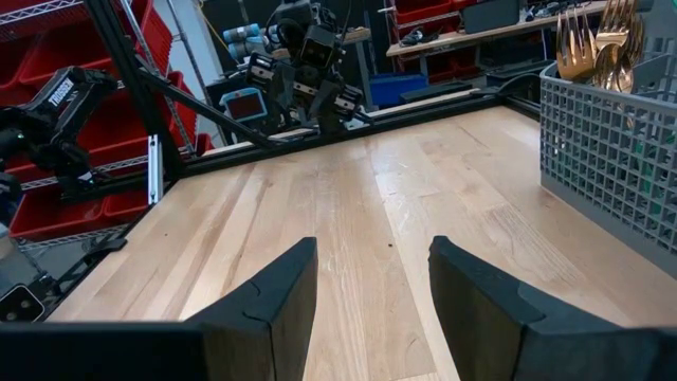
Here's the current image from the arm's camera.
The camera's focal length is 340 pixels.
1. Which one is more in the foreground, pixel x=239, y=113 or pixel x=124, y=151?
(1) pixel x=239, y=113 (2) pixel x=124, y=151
2
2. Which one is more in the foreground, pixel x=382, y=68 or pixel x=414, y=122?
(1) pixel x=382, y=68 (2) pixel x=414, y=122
2
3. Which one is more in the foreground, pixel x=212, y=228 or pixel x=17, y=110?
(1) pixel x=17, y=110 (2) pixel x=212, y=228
2
